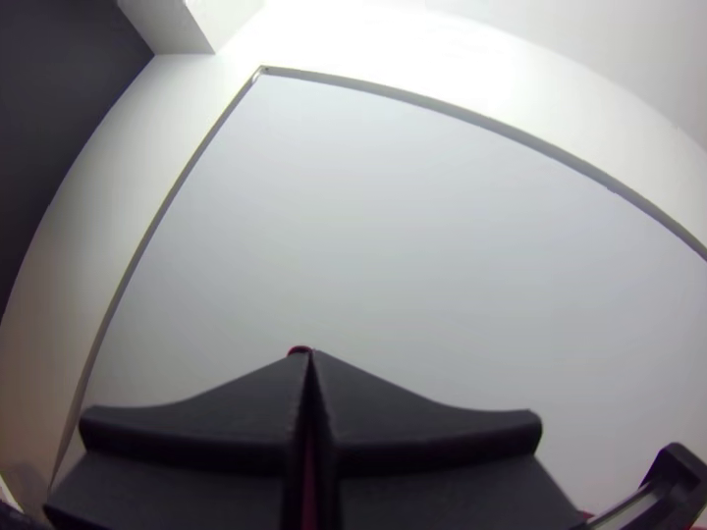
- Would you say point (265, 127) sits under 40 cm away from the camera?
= no
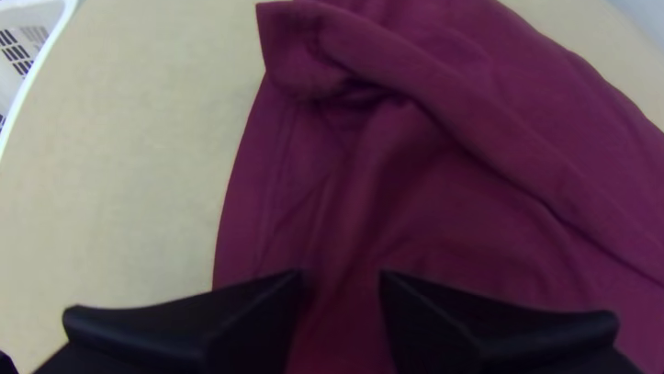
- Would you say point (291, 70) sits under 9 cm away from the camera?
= no
